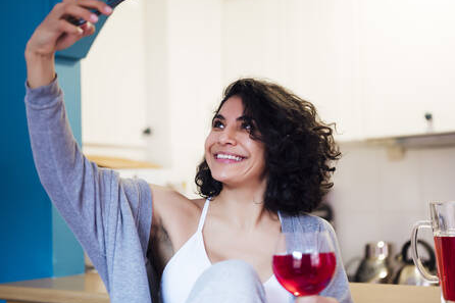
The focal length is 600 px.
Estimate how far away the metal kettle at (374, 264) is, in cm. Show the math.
Endpoints: (377, 241), (377, 283)
True size: about 18.7 cm
Size in pixels = 283 - 241 = 42 px
Depth = focal length * true size / size in pixels = 600 * 18.7 / 42 = 267.1 cm
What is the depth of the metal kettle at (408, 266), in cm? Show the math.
Endpoints: (419, 239), (419, 285)
True size: about 19.8 cm
Size in pixels = 285 - 239 = 46 px
Depth = focal length * true size / size in pixels = 600 * 19.8 / 46 = 258.3 cm
